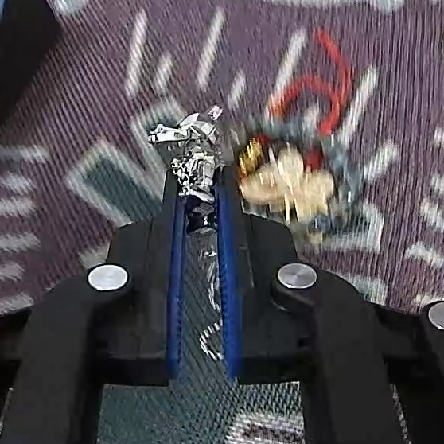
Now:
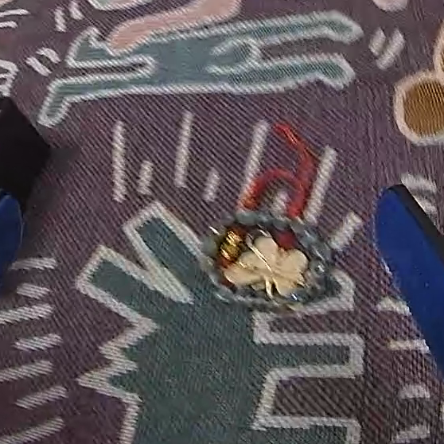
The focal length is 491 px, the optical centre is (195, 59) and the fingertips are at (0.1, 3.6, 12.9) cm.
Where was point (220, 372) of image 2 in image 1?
[216, 302]
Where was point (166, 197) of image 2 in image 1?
[183, 96]
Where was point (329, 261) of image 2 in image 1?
[359, 192]
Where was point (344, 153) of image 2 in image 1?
[387, 77]
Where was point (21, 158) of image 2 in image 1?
[26, 36]
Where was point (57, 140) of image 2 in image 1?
[72, 25]
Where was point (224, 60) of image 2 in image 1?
out of view
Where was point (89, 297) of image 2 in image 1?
[78, 197]
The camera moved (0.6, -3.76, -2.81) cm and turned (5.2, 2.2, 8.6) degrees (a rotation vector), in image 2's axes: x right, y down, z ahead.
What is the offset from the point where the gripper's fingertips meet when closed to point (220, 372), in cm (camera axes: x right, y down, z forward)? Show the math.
In image 1: (216, 302)
Lens distortion: too large to triangulate
Depth ≈ 20.6 cm
Right of the camera ≈ 1.2 cm
Down from the camera ≈ 15.4 cm
Offset = (right, down, depth) - fingertips = (1.2, 15.4, 20.6) - (0.1, 3.6, 12.9) = (1.1, 11.8, 7.7) cm
Would closing now pinch that exact spot? no
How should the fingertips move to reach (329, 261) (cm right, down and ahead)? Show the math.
In image 1: (359, 192)
Lens distortion: too large to triangulate
Depth ≈ 23.3 cm
Right of the camera ≈ 7.0 cm
Down from the camera ≈ 10.5 cm
Offset = (right, down, depth) - fingertips = (7.0, 10.5, 23.3) - (0.1, 3.6, 12.9) = (6.9, 6.9, 10.4) cm
Would closing now pinch that exact spot? no
